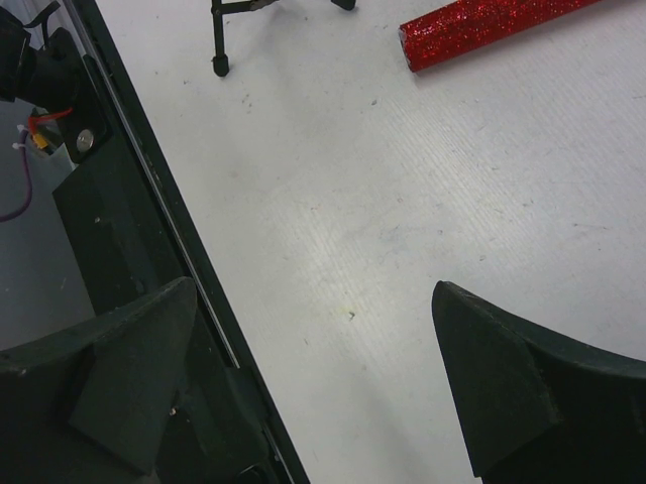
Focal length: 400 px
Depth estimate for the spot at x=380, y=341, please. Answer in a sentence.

The range from the camera to the spot at x=380, y=341 is 331 mm.

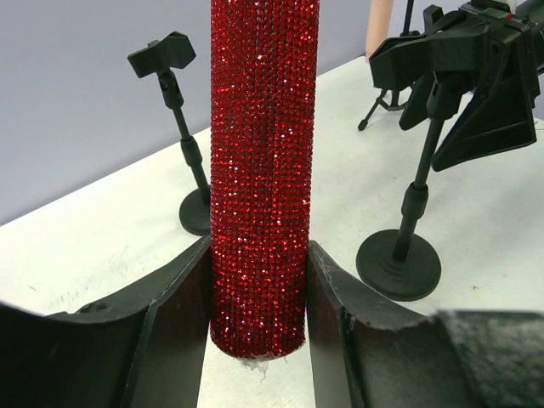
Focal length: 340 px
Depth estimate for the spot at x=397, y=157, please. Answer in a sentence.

The range from the camera to the spot at x=397, y=157 is 612 mm.

